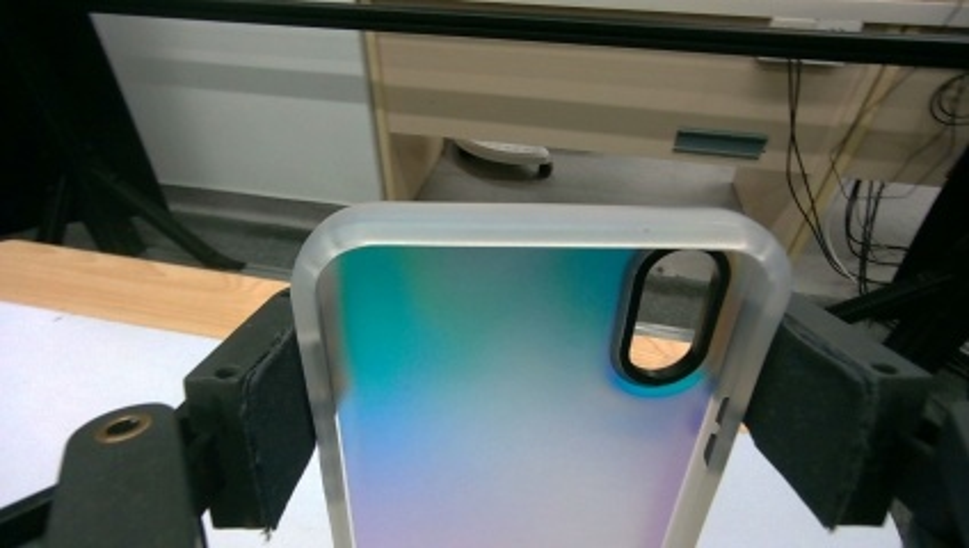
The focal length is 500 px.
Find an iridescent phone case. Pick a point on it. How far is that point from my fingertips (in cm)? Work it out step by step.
Where the fingertips would meet: pixel (522, 302), depth: about 11.2 cm
Iridescent phone case: pixel (503, 444), depth: about 8.5 cm
Ahead = object depth - fingertip depth = 8.5 - 11.2 = -2.7 cm
Right of the fingertips: about -0.5 cm
Down from the fingertips: about 2.3 cm
Straight-line distance = sqrt(ahead^2 + right^2 + down^2) = sqrt((-2.7)^2 + (-0.5)^2 + 2.3^2) = 3.6 cm
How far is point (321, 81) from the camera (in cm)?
134.0
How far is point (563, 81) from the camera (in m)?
1.24
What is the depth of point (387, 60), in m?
1.30
